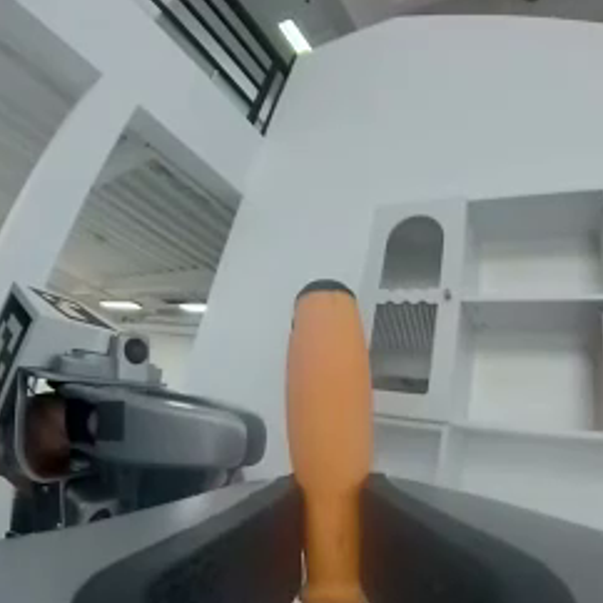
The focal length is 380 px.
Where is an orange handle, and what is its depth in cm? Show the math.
Position in the image: (330, 367)
Endpoints: (290, 447), (370, 447)
Size in the image = 370 - 290 = 80 px
True size ≈ 2.4 cm
Depth = focal length * true size / size in the image = 380 * 2.4 / 80 = 11.4 cm
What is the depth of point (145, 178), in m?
2.27
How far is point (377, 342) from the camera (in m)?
1.05
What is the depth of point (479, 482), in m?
0.99
